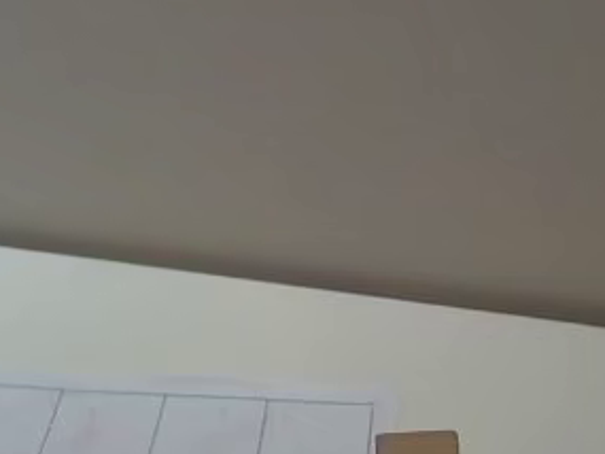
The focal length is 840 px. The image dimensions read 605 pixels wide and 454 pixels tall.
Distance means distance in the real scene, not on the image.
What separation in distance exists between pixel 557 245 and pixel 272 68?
12.1 centimetres

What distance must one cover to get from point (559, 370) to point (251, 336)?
0.391 feet

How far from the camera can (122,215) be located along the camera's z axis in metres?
0.35

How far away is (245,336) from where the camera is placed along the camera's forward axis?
0.33m

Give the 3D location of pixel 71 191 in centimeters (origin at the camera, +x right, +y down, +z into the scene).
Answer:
(-9.2, -1.3, 35.2)

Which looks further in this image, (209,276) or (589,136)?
(209,276)

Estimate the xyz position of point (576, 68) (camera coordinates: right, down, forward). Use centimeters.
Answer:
(8.4, -4.9, 25.6)

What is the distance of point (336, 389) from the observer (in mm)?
309

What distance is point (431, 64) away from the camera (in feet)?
0.88

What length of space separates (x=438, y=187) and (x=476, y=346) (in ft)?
0.21

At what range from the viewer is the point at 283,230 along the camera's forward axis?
337mm

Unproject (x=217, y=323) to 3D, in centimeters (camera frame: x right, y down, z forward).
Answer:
(-3.3, 3.9, 33.5)

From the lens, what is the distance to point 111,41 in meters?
0.30

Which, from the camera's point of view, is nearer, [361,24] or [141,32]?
[361,24]

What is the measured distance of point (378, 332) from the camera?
12.82 inches

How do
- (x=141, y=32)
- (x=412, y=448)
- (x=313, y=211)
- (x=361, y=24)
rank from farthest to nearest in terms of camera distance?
(x=313, y=211), (x=141, y=32), (x=361, y=24), (x=412, y=448)

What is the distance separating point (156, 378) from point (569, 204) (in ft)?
0.54

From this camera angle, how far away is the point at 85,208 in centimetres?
35.7

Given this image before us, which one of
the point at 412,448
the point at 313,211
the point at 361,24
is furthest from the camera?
the point at 313,211

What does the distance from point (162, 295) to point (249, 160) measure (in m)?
0.07

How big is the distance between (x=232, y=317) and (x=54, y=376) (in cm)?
7.0

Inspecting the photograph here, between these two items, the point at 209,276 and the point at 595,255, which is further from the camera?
the point at 209,276

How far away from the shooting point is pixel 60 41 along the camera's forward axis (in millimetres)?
302
